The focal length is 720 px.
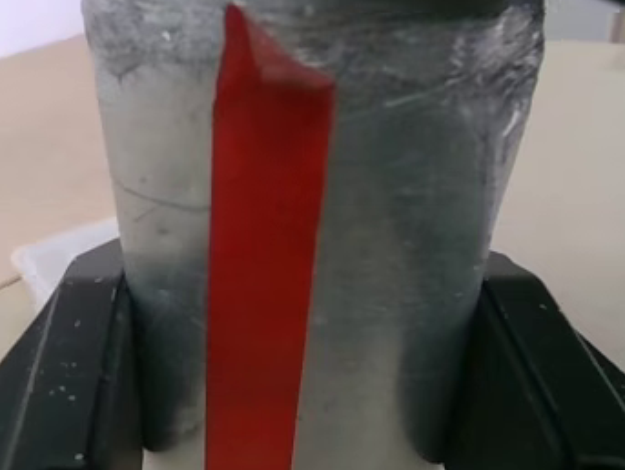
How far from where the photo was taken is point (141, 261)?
2.83 inches

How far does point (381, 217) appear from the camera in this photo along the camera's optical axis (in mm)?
64

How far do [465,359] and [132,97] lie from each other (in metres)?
0.046

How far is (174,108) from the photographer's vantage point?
0.061 meters

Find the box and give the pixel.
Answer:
[51, 268]

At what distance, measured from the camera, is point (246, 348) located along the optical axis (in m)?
0.066

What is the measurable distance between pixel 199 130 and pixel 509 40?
0.090ft

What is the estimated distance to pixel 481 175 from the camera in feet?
0.221

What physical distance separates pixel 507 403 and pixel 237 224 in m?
0.033

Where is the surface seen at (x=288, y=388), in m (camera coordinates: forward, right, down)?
(0.069, -0.002, 0.015)

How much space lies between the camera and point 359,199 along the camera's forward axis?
0.205 feet

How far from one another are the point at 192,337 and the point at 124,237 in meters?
0.013

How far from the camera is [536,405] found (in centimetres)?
6.8

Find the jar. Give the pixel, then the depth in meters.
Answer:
(356,235), 0.064 meters

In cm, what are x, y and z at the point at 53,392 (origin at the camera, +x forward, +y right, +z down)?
(6.3, -2.3, 1.4)

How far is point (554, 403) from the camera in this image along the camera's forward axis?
6.7 cm
